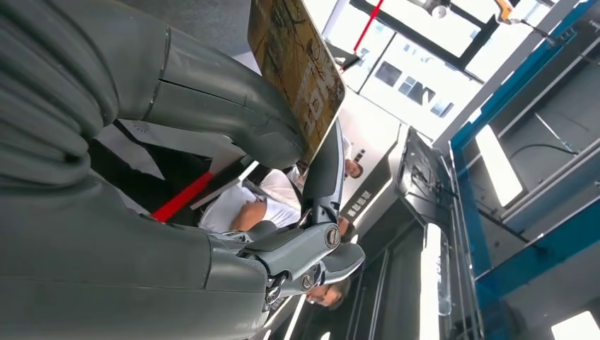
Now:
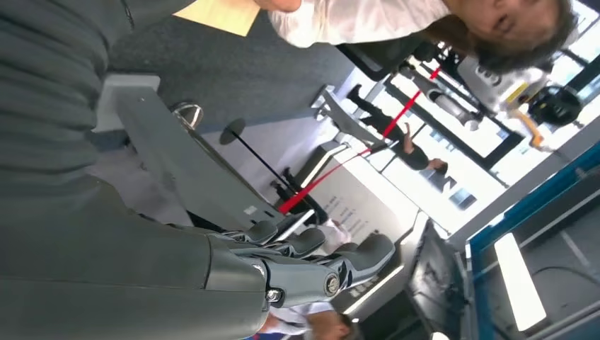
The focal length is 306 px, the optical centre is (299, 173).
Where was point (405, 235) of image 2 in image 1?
[390, 149]
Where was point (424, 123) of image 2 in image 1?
[394, 32]
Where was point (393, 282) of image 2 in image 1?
[387, 193]
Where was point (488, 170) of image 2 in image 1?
[463, 69]
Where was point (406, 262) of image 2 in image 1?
[394, 172]
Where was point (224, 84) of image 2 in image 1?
[173, 16]
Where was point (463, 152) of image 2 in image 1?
[436, 55]
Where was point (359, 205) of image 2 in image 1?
[342, 129]
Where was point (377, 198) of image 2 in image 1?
[358, 119]
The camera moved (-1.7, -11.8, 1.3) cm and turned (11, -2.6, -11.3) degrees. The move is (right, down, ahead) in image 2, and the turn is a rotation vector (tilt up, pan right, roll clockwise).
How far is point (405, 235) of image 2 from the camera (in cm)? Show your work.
In image 1: (390, 149)
Lens distortion: small
Corrected for the turn = (390, 149) rotated by (-11, 2.6, 11.3) degrees = (403, 228)
Shift in y = 228 − 235 = -7 px, too small to triangulate
Depth by eye ≈ 536.6 cm
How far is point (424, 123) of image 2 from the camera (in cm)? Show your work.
In image 1: (394, 32)
Lens distortion: small
Corrected for the turn = (394, 32) rotated by (-11, 2.6, 11.3) degrees = (422, 117)
Shift in y = 117 − 123 = -6 px, too small to triangulate
Depth by eye ≈ 553.1 cm
